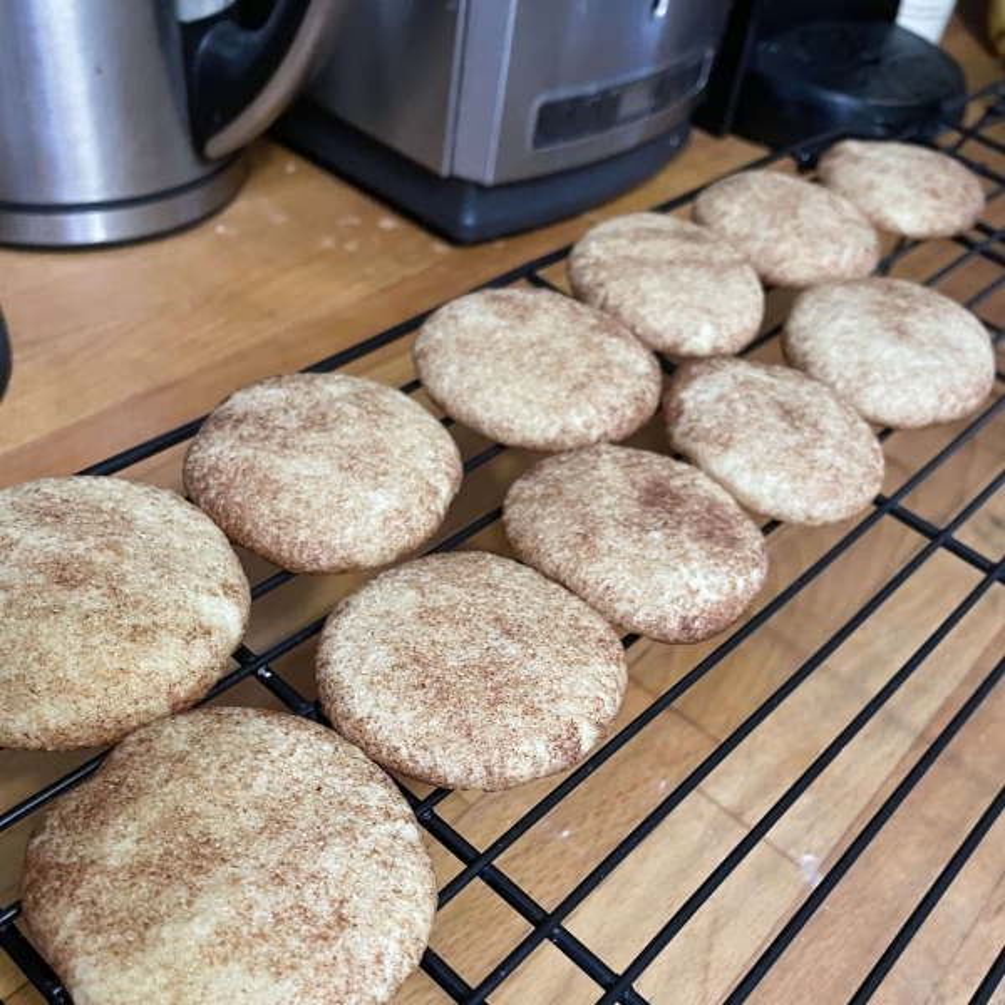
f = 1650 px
Is the round cookie at column 471, row 672 less than 700 millimeters away from where the picture was taken? Write 1 for yes and 0 for no. -> 1
Is point column 113, row 769 less than 740 millimeters away from where the picture was taken? Write 1 for yes and 0 for no. -> 1
Is point column 272, row 799 less than 900 millimeters away from where the picture was taken? Write 1 for yes and 0 for no. -> 1
Is point column 538, row 191 less than 300 millimeters away from where the picture was taken? Write 1 for yes and 0 for no. -> 0
